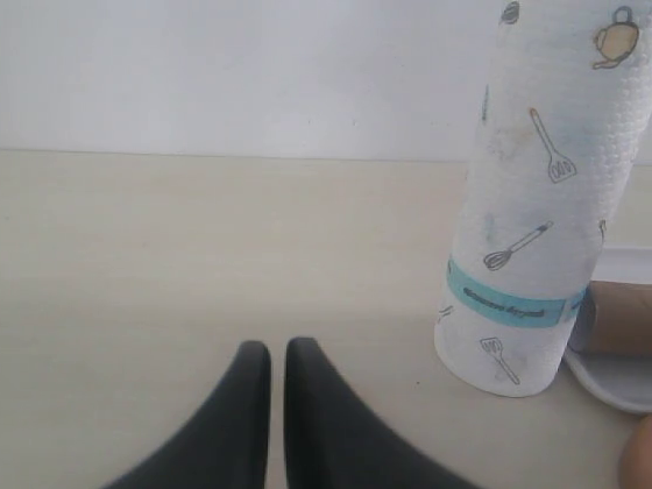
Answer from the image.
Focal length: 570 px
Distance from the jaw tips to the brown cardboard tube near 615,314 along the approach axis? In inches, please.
9.3 in
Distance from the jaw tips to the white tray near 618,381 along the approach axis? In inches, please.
9.0 in
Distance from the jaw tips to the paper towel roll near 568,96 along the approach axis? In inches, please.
7.0 in
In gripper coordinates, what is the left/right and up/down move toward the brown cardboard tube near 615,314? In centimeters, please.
21.7 cm right, 9.7 cm down
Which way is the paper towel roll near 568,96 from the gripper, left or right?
right
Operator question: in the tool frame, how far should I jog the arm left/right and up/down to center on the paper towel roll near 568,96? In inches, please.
5.3 in right, 1.8 in up
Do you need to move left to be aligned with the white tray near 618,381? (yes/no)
no
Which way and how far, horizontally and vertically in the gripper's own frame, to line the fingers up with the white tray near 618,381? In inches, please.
8.8 in right, 5.6 in down
